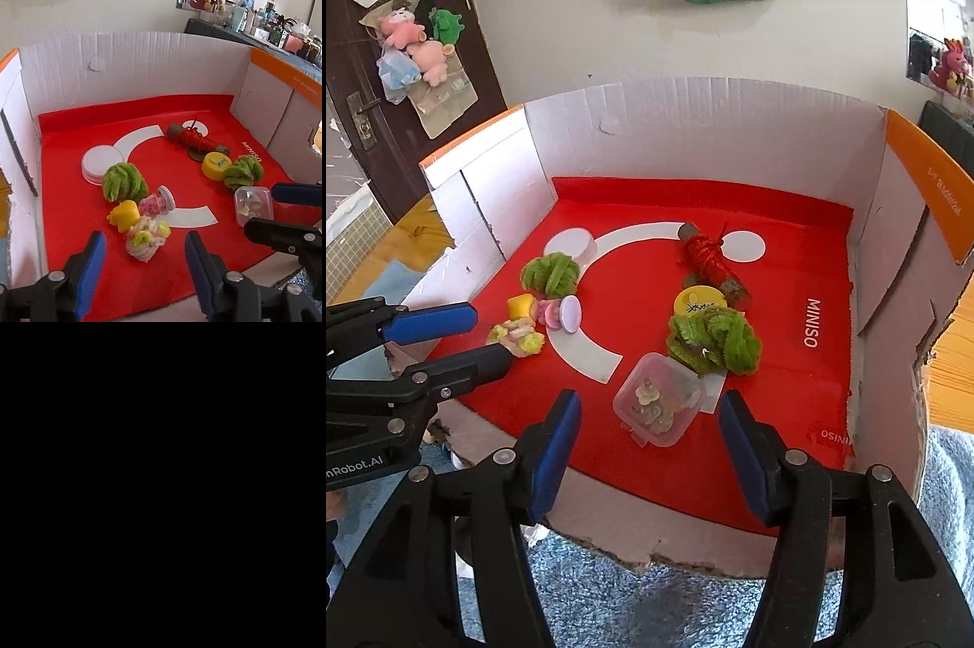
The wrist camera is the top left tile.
From where this photo was taken, how far away is the yellow lid @ (216, 166)? Answer in centimeters.
19
Which is the far one, the pink-and-green fluffy ball @ (147, 240) or the white lid @ (100, 164)?
white lid
Is the breadth of the yellow toy @ (124, 216) smaller than 1.2 centimetres?
No.
For the yellow toy @ (124, 216) and the red-wound stick @ (196, 141), whose distance to the camera is larger?
red-wound stick
